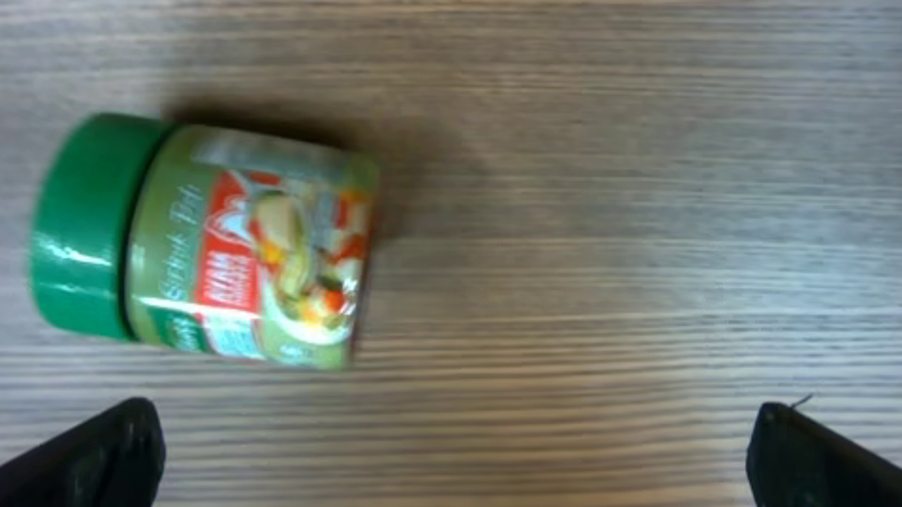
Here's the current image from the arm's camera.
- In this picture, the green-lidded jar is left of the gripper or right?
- Left.
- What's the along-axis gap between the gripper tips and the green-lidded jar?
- 70 mm.
